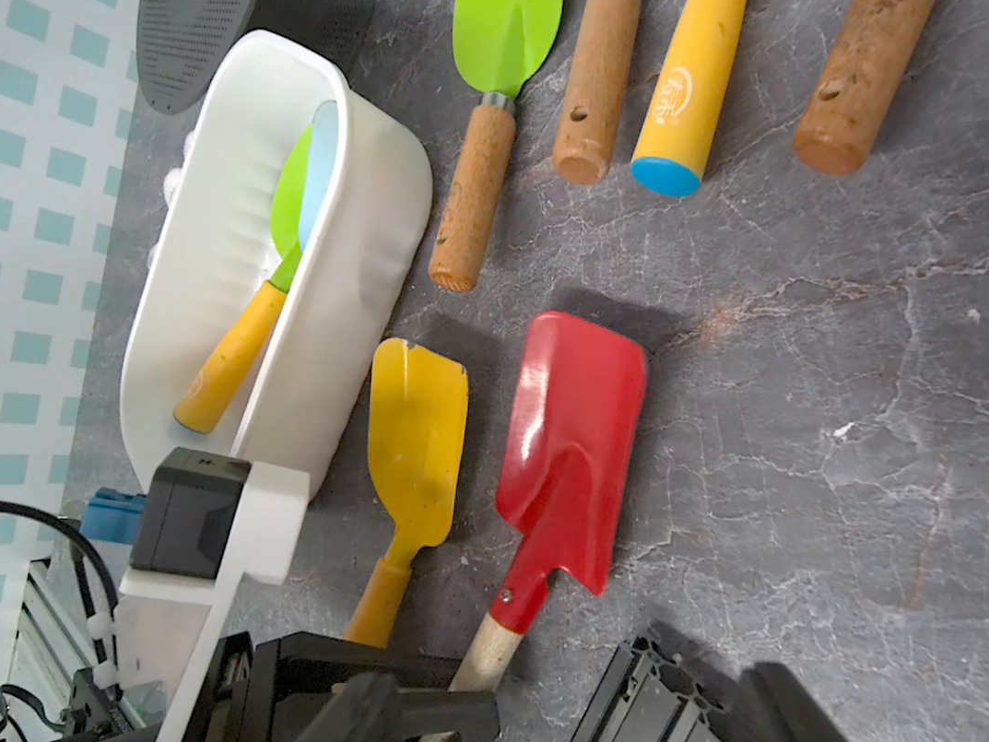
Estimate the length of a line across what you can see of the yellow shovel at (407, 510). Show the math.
Real span: about 12.7 cm
Edge pixels: (396, 621), (424, 348)
Apparent span = sqrt((424 - 396)^2 + (621 - 348)^2) = 274 px
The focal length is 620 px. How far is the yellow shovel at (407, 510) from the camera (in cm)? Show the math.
Depth = focal length * real span / apparent span = 620 * 12.7 / 274 = 28.7 cm
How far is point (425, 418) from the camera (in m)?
0.297
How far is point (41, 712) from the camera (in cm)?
58.7
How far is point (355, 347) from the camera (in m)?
0.318
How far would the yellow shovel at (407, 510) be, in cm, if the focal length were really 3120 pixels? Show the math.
Depth = focal length * real span / apparent span = 3120 * 12.7 / 274 = 144.6 cm
